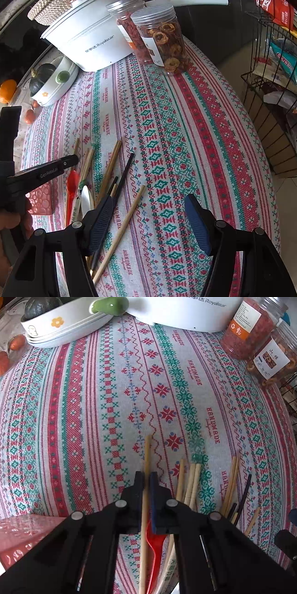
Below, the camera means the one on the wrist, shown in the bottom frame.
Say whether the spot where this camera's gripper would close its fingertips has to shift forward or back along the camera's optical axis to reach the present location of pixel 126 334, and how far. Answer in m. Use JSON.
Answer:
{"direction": "forward", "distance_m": 0.022}

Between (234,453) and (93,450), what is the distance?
5.76 inches

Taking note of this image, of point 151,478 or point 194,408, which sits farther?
point 194,408

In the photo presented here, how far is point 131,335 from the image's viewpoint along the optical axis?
15.4 cm

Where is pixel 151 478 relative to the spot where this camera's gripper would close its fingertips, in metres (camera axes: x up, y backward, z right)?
(0.004, 0.021, 0.005)

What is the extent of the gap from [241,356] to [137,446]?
21.4 centimetres

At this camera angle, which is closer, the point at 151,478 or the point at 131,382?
the point at 151,478

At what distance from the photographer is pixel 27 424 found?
121 mm

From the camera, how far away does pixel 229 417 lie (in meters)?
0.14

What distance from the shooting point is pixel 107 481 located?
4.76 inches

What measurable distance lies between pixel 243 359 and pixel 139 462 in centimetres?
22.5

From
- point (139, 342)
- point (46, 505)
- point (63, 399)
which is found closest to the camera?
point (46, 505)

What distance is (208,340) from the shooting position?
0.539 feet

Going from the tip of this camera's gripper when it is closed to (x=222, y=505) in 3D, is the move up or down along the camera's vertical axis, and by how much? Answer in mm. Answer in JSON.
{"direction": "down", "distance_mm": 32}

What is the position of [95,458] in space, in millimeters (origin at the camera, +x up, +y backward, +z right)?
(-13, -124, -49)

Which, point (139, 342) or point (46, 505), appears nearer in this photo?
point (46, 505)

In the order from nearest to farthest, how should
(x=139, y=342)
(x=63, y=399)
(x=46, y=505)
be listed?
(x=46, y=505) < (x=63, y=399) < (x=139, y=342)

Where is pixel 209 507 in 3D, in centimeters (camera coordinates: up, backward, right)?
(-6.2, -12.2, 6.1)

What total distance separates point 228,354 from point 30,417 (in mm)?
298

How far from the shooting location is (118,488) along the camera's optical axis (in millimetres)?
121

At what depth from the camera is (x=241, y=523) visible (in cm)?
11.9

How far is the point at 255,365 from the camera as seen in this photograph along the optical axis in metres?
0.14

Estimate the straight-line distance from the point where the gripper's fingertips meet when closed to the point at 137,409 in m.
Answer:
0.07

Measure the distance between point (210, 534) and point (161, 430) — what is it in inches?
3.90

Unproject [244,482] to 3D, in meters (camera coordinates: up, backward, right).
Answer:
(-0.042, -0.129, 0.109)

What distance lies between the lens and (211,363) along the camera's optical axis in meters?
0.15

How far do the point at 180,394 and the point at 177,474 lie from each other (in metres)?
0.08
